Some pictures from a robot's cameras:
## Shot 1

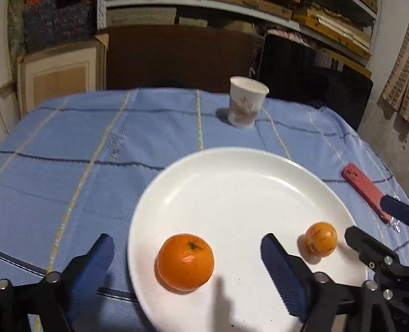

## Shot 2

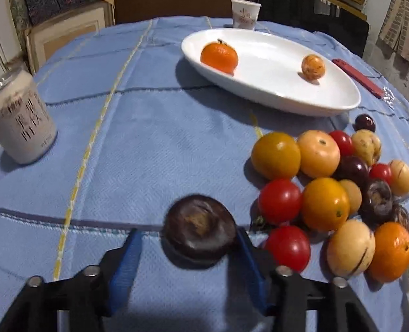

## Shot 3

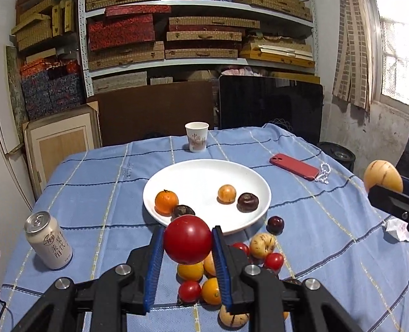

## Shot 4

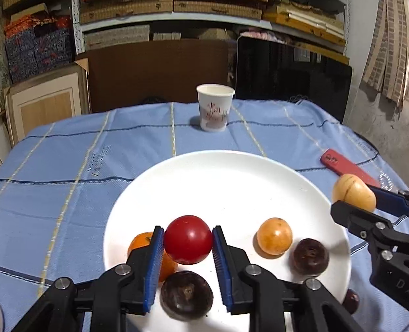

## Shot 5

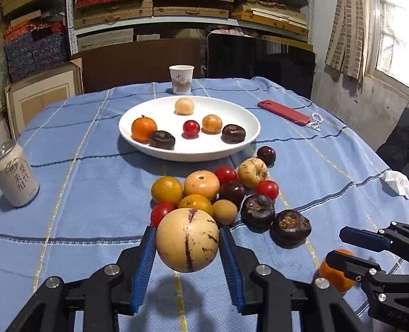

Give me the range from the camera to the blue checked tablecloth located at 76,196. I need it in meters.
0.234 m, roughly.
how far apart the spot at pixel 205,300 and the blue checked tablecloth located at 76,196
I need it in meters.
Around 0.214 m.
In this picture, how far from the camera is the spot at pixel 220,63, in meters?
Close to 1.261 m.
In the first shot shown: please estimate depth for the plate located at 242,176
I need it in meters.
The depth is 0.248 m.
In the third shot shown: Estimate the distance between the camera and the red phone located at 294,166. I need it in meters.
Roughly 0.536 m.
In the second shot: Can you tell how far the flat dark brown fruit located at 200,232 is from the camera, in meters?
About 0.103 m from the camera.
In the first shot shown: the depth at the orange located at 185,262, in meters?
Looks like 0.128 m.
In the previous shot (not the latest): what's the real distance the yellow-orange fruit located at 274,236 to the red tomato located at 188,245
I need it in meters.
Estimated: 0.110 m.
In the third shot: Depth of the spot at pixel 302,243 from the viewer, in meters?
0.307 m, roughly.
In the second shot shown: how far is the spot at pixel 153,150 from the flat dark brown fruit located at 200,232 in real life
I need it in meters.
0.087 m
